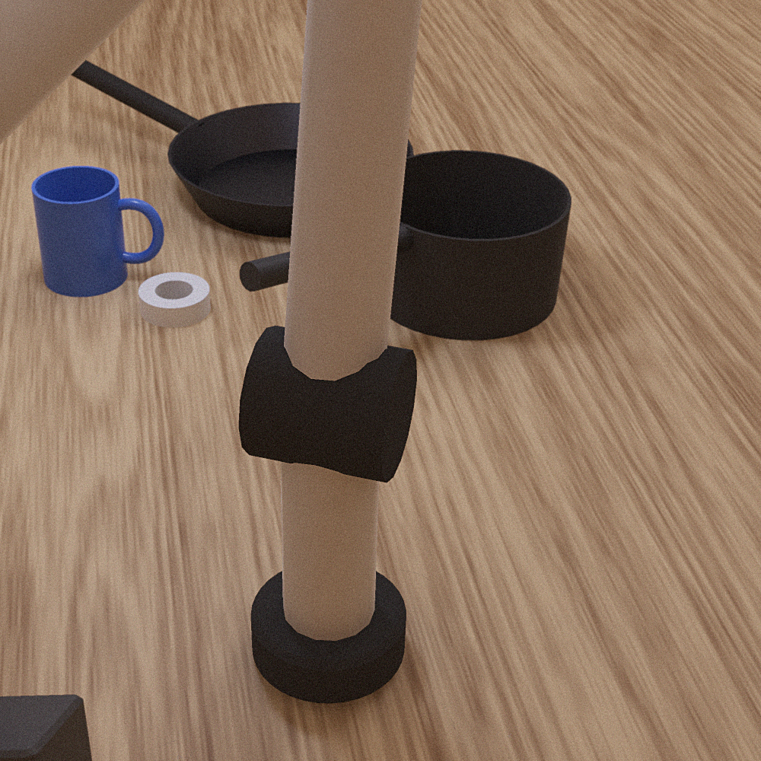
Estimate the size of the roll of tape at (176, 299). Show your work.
Real span ≈ 5.8 cm
Edges: (139, 303), (209, 296)
Span in the image = √((209 − 139)² + (303 − 296)²) = 70 px
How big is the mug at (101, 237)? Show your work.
Real span ≈ 10.9 cm
Edges: (91, 167), (109, 291)
Span in the image = √((109 − 91)² + (291 − 167)²) = 125 px
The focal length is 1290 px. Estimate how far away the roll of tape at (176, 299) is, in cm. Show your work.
Distance = focal length × real span / span in the image = 1290 × 5.8 / 70 = 106.9 cm
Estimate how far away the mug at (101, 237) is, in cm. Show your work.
Distance = focal length × real span / span in the image = 1290 × 10.9 / 125 = 112.5 cm
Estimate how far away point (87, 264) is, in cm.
109.5
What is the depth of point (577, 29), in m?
1.71
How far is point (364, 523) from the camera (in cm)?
70.3
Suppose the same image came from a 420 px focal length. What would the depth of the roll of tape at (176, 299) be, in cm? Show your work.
Distance = focal length × real span / span in the image = 420 × 5.8 / 70 = 34.8 cm
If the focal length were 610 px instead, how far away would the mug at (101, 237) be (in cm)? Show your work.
Distance = focal length × real span / span in the image = 610 × 10.9 / 125 = 53.2 cm
